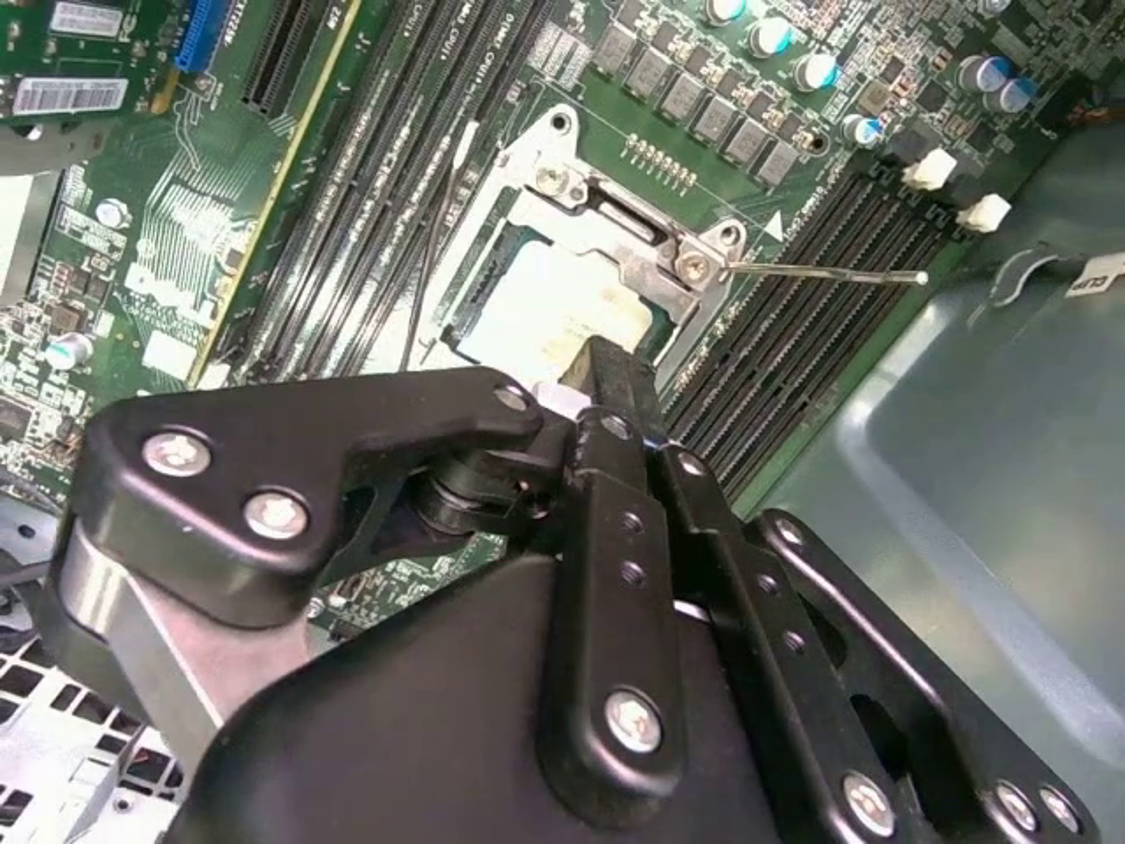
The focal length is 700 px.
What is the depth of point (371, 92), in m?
0.179
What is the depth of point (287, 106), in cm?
18.3
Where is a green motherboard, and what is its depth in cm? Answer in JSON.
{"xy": [313, 167], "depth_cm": 17.8}
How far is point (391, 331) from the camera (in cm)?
20.8
